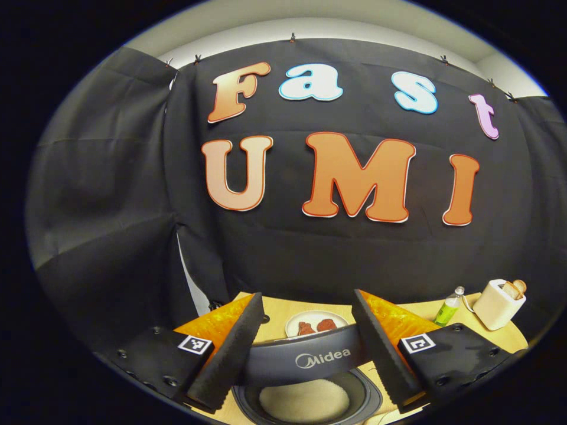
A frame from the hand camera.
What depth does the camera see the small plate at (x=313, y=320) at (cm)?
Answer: About 53.1 cm
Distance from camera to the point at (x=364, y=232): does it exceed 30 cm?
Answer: Yes
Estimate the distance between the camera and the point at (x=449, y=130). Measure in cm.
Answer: About 43.1 cm
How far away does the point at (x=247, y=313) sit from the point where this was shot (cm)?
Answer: About 11.1 cm
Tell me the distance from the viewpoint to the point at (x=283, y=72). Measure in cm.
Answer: About 55.4 cm
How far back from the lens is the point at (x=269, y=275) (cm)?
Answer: About 75.3 cm
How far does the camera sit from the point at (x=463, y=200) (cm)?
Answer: About 46.5 cm
